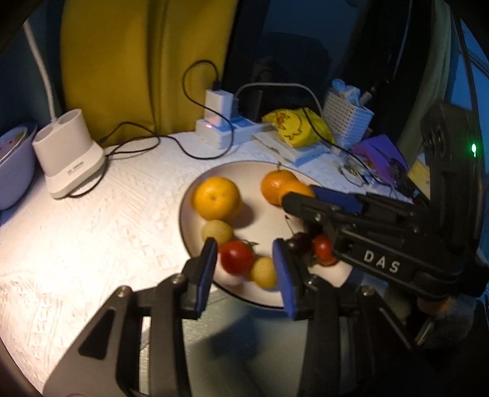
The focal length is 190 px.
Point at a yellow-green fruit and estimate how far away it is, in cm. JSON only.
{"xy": [264, 271], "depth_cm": 13.4}
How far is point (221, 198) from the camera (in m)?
0.157
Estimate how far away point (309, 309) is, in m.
0.062
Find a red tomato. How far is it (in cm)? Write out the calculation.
Position in the image: (237, 256)
Edge pixels: (237, 239), (237, 276)
Apparent size = 276 - 239 = 37 px
True size: about 2.8 cm
Distance from the camera = focal length * true size / apparent size = 190 * 2.8 / 37 = 14.4 cm
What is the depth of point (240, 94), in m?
0.308
